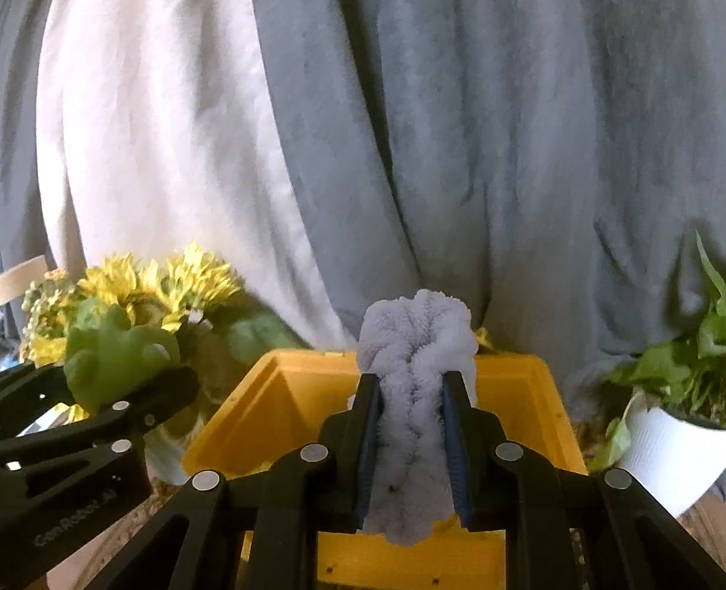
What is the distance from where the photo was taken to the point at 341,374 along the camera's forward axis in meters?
0.371

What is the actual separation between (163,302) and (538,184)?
0.355 metres

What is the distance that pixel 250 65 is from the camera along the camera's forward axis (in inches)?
14.79

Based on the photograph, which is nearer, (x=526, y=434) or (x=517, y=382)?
(x=526, y=434)

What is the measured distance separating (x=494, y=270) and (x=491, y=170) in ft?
0.332

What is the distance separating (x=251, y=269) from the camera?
1.334ft

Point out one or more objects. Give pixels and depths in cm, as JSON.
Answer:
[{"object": "yellow plastic bin", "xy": [311, 389], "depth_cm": 38.7}, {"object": "white potted green plant", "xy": [681, 436], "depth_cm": 18.6}]

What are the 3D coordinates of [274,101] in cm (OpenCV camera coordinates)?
(-11.2, -22.7, 37.9)

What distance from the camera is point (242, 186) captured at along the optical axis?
38.9 cm

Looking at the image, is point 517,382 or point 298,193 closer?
point 517,382

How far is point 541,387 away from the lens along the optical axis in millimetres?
288

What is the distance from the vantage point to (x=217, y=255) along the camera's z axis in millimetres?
403

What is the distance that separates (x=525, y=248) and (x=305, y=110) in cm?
24.1

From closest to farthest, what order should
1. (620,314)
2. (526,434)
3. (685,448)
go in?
1. (685,448)
2. (526,434)
3. (620,314)

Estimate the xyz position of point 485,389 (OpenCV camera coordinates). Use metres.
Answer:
(0.121, 0.096, 0.341)

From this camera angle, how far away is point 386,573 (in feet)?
0.815

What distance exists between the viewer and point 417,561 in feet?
0.828

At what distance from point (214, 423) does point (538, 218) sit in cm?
32.4
